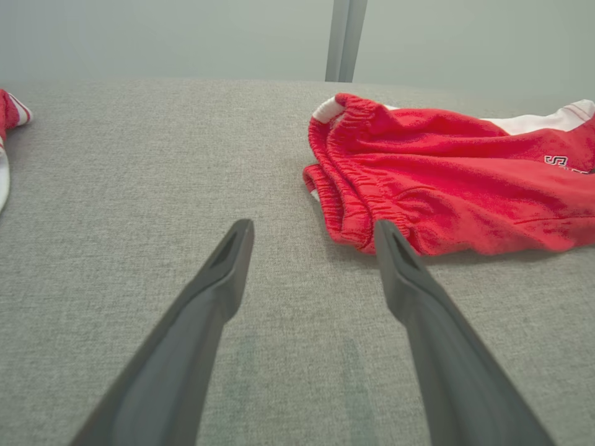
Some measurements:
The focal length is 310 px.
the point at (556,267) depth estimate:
18.1 cm
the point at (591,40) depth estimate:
64.5 cm
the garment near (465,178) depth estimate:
18.7 cm
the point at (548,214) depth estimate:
18.4 cm
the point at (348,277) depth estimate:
16.6 cm
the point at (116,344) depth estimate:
13.6 cm
